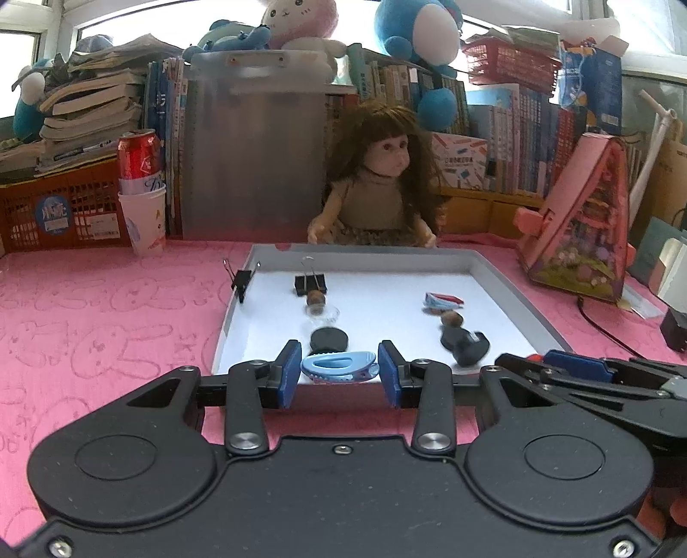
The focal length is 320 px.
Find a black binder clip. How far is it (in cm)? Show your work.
Location: (313, 281)
Edge pixels: (295, 277), (323, 274)
Apparent size = sqrt((323 - 295)^2 + (277 - 274)^2) = 28 px
Actual size ≈ 3.2 cm
Distance from the camera = focal length * actual size / apparent size = 320 * 3.2 / 28 = 36.6 cm
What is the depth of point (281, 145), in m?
0.474
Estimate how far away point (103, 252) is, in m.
0.417
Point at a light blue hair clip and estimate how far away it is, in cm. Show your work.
Location: (332, 367)
Edge pixels: (339, 352), (340, 382)
Apparent size = sqrt((340 - 339)^2 + (382 - 352)^2) = 30 px
Actual size ≈ 1.5 cm
Distance from the camera = focal length * actual size / apparent size = 320 * 1.5 / 30 = 16.0 cm
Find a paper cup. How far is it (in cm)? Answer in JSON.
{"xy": [144, 210], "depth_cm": 38.5}
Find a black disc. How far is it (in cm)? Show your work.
Location: (325, 340)
Edge pixels: (310, 340), (348, 340)
Apparent size = 348 - 310 = 38 px
Actual size ≈ 3.3 cm
Distance from the camera = focal length * actual size / apparent size = 320 * 3.3 / 38 = 27.8 cm
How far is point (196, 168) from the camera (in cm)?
45.4
